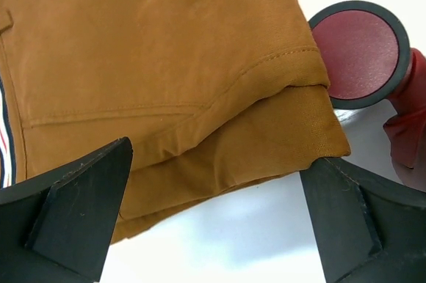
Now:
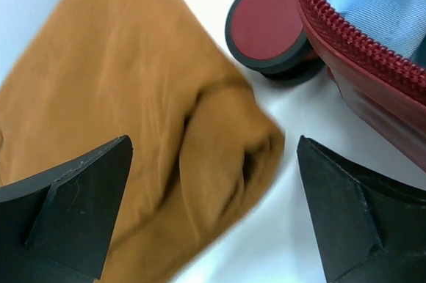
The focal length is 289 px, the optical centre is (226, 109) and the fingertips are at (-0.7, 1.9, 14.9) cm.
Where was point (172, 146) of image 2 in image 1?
[227, 117]
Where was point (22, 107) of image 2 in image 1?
out of view
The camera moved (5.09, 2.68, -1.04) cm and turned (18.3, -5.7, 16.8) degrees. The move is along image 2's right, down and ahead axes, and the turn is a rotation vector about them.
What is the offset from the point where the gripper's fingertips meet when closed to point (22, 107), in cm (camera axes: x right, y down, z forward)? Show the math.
Same point in image 1: out of view, so can't triangulate
Depth by eye ≈ 24.6 cm
Right of the camera ≈ -17.6 cm
Down from the camera ≈ -0.2 cm
Offset = (right, down, depth) − fingertips = (-17.6, -0.2, 24.6) − (-0.7, 1.9, 14.9) = (-16.9, -2.1, 9.7) cm
Between the fingers? no
